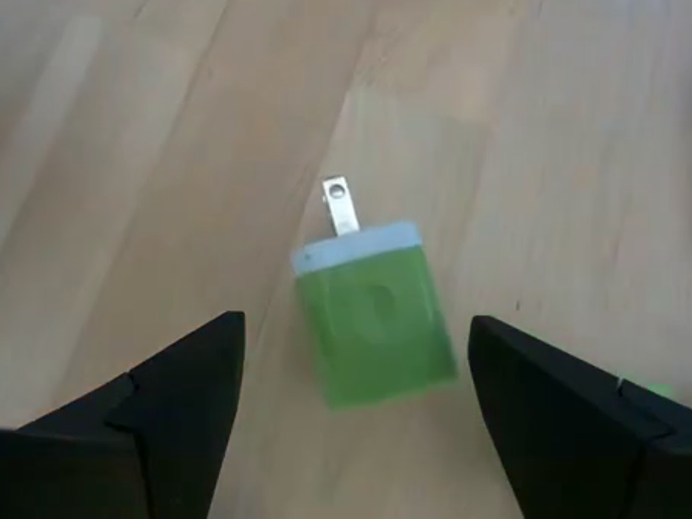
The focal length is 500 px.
Q: I need the distance between the fingertips and the green charger. Reply in plain English.
A: About 1 cm from the green charger.
